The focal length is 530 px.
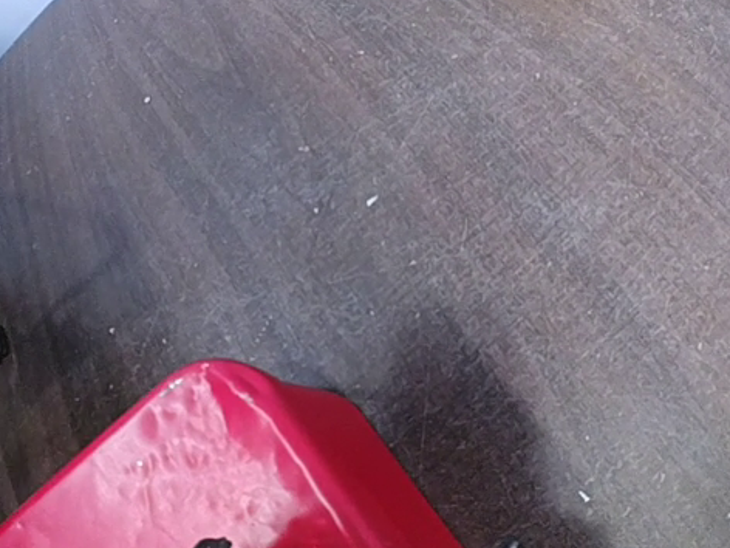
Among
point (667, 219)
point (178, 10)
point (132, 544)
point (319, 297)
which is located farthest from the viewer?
point (178, 10)

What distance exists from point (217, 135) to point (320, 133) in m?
0.053

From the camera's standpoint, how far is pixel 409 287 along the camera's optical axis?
171mm

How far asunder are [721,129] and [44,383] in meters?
0.307

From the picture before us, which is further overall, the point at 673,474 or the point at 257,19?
the point at 257,19

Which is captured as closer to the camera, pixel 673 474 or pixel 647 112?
pixel 673 474

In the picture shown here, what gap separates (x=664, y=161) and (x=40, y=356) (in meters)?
0.282

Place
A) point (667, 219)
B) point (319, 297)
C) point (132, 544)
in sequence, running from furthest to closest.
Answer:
point (319, 297)
point (667, 219)
point (132, 544)

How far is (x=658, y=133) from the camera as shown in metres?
0.156

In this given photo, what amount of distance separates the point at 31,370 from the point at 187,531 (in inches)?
7.05

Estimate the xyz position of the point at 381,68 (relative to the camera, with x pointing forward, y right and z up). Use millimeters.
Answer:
(202, 7, 83)

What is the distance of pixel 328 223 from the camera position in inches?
7.43

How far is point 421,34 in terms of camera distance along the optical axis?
0.660 ft

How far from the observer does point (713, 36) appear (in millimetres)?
157

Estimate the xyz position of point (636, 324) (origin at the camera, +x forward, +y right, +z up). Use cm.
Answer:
(14.3, 8.1, -1.5)

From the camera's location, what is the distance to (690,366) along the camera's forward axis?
0.133 metres

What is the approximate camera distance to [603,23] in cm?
17.5

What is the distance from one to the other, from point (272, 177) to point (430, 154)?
64 millimetres

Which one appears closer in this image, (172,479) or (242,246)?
(172,479)

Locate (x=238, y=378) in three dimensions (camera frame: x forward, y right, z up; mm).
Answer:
(110, -27, -23)

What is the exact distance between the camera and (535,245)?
0.527ft

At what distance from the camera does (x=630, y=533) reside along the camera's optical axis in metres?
0.126

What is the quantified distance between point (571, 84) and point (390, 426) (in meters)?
0.135
